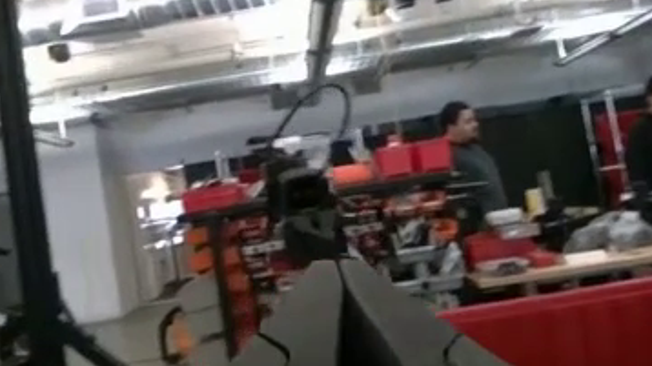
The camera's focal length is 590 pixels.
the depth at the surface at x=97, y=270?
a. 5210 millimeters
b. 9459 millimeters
a. 5210 millimeters
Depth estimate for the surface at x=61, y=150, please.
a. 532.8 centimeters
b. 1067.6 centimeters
a. 532.8 centimeters
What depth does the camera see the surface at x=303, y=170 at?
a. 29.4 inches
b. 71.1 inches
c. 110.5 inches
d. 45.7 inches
a. 29.4 inches
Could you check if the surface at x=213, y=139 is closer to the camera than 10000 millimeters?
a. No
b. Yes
b. Yes
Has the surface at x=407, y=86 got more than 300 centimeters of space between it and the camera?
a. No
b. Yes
b. Yes
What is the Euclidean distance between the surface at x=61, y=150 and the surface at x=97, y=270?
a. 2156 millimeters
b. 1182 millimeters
b. 1182 millimeters
